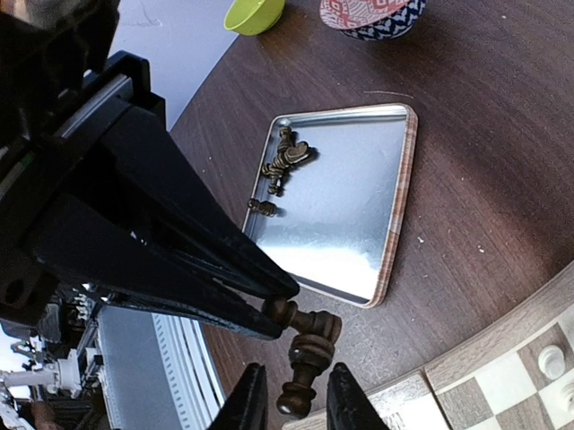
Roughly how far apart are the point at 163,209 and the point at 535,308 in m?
0.192

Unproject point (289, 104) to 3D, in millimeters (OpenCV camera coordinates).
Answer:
(-3, -129, 349)

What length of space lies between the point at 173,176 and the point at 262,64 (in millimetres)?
388

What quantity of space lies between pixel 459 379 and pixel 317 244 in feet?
0.549

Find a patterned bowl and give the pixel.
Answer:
(372, 13)

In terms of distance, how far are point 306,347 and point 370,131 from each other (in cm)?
21.8

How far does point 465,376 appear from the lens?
0.147 m

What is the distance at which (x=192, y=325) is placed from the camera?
38.4 centimetres

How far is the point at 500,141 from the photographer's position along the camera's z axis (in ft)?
0.606

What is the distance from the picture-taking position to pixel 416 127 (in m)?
0.229

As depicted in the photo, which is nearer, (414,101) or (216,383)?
(414,101)

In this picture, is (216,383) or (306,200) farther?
(216,383)

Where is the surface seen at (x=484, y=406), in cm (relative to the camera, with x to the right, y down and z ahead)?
(11.6, 11.7, 13.2)

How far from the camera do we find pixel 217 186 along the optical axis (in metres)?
0.411

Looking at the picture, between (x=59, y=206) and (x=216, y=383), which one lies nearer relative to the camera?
(x=59, y=206)

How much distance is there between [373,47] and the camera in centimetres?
28.2

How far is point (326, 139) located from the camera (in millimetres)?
297

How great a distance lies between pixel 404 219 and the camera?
0.227 metres
